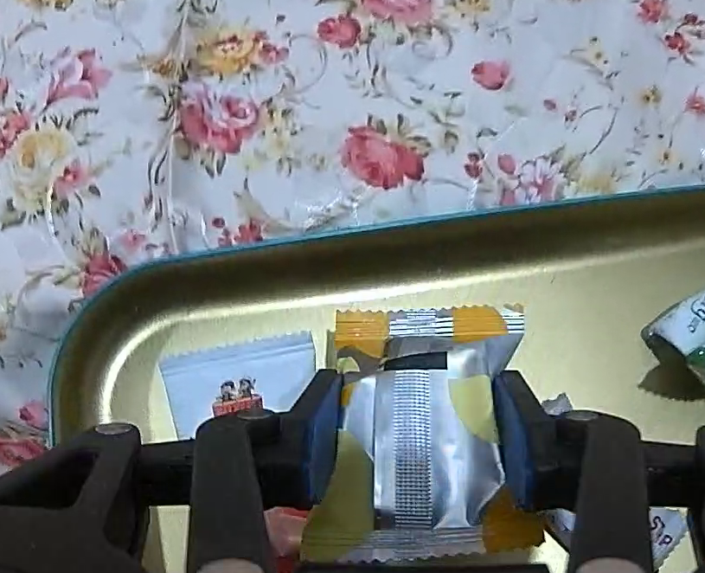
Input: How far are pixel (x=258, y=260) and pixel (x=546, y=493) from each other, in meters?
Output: 0.118 m.
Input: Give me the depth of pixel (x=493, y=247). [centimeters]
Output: 20.7 cm.
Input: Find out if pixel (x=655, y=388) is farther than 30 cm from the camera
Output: No.
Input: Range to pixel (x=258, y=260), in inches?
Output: 7.5 in.
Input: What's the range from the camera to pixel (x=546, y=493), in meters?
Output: 0.098 m.
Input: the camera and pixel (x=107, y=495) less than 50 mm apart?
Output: No.
